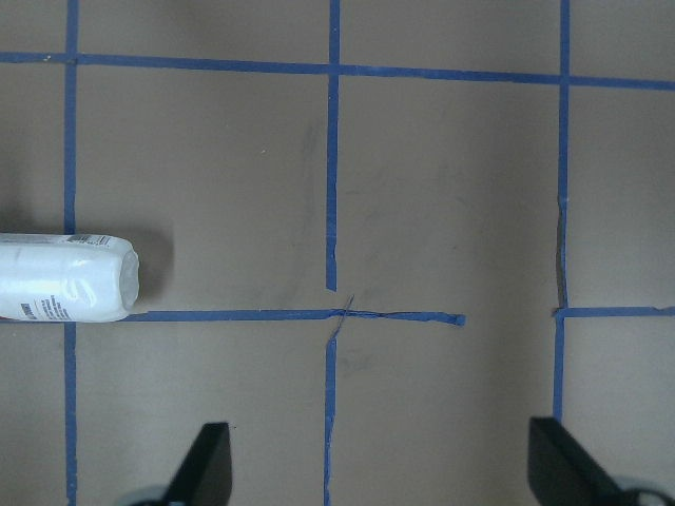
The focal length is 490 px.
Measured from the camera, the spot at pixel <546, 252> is 20.0 in away.
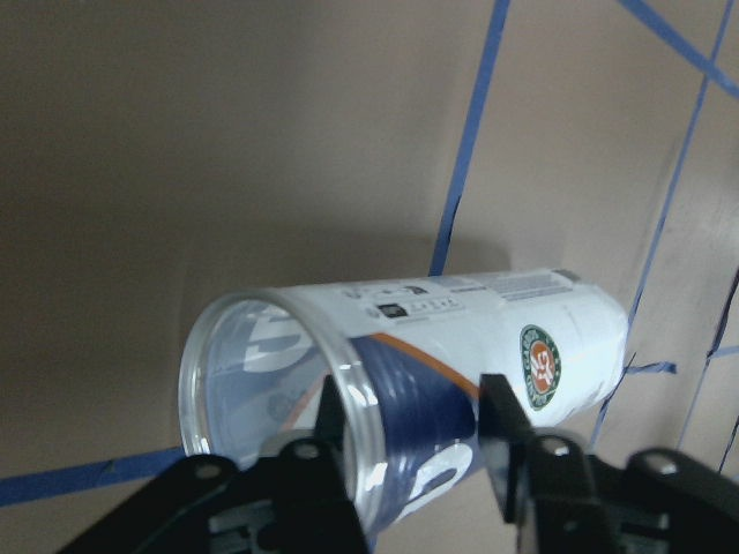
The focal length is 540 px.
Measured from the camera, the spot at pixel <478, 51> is 9.5 in away.
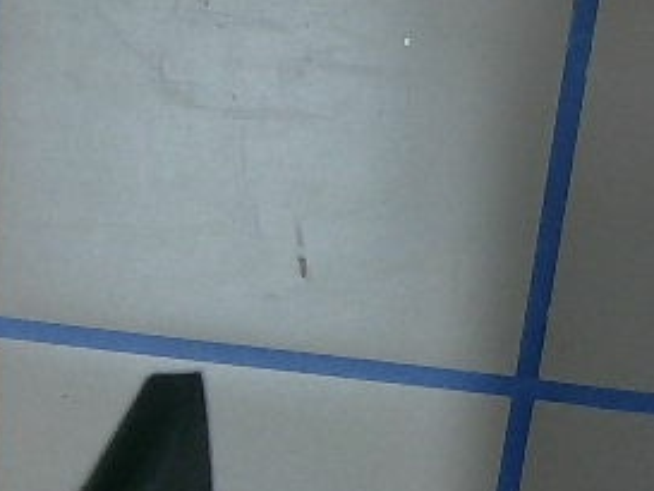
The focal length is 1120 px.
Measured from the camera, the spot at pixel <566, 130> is 17.7 in away.
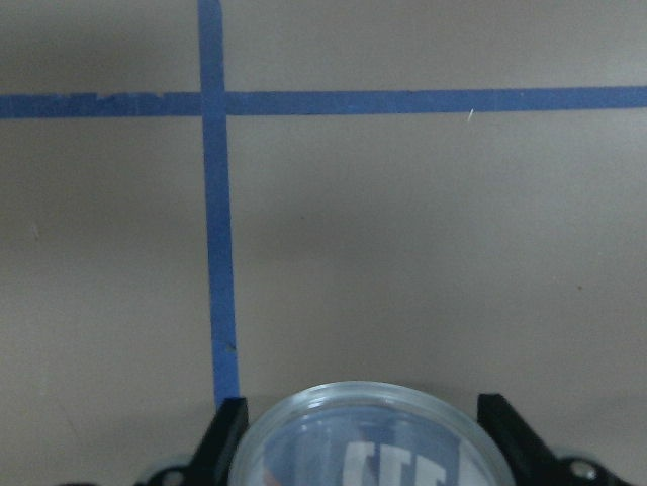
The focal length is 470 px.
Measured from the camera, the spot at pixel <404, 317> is 8.0 in away.
